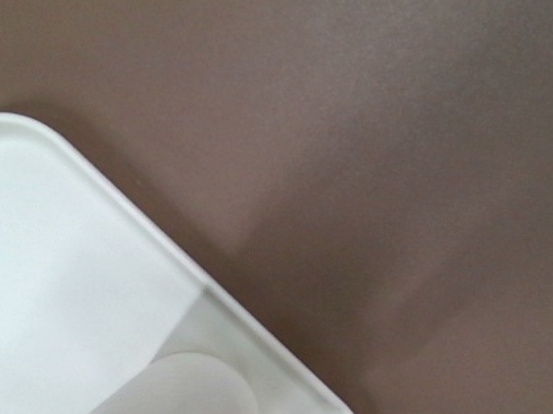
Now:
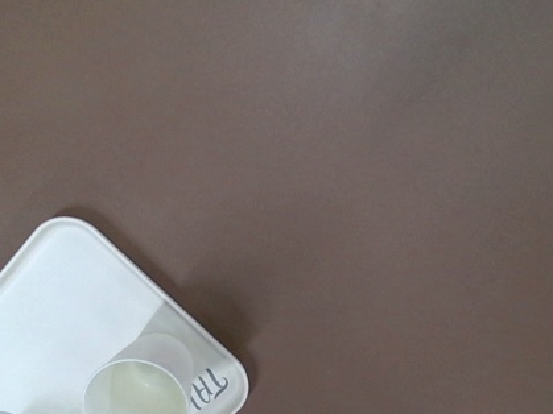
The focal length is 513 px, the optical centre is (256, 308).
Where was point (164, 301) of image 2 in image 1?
[203, 288]
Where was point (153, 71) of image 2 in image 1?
out of view
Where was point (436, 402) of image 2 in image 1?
out of view
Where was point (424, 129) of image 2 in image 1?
out of view
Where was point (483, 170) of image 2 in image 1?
out of view
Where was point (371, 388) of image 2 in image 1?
out of view
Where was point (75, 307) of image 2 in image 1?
[30, 304]
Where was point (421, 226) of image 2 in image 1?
out of view
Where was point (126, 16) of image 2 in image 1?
out of view
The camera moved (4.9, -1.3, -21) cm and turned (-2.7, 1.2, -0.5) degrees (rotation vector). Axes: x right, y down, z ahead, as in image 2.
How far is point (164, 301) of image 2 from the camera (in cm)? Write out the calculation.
Match in image 1: (203, 288)
Lens distortion: small
With the camera's turn undone = (203, 288) rotated by (2.7, -1.2, 0.5) degrees = (192, 263)
Parallax in y = 263 - 301 = -38 px
Pixels from centre = 263 - 308 = -45 px
Depth = (focal length * move down - pixels from centre * move ahead) / parallax = (513 * (-1.3) - (-45) * (-21)) / (-38) = (-666.9 - 945) / (-38) = -1611.9 / (-38) = 42.4 cm
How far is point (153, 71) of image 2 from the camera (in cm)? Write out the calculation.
Match in image 1: out of view, so can't triangulate
Depth by eye ≈ 37.2 cm
